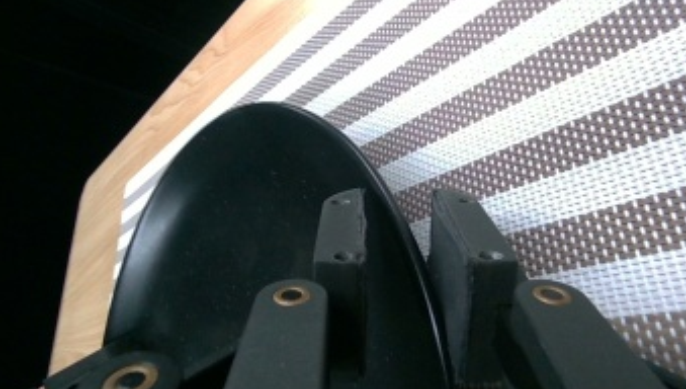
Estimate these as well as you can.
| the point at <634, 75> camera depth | 0.094 metres |
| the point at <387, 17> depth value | 0.165 metres |
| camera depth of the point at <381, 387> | 0.100 metres |
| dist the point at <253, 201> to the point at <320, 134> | 0.046 metres |
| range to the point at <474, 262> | 0.069 metres |
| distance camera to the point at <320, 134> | 0.159 metres |
